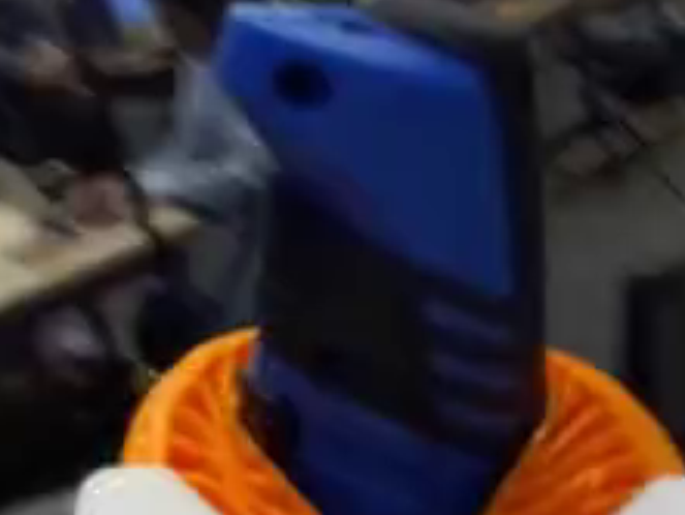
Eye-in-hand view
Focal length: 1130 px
<question>Point column 69, row 249 — depth? I need it in m. Format: JSON</question>
<answer>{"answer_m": 2.4}</answer>
<question>Check whether the distance from the camera to the screwdriver near column 388, row 339 is below 0.1 m. Format: JSON</question>
<answer>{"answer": false}</answer>
<question>How far does the camera sit from point column 646, row 116? I need it in m. Format: JSON</question>
<answer>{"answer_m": 4.8}</answer>
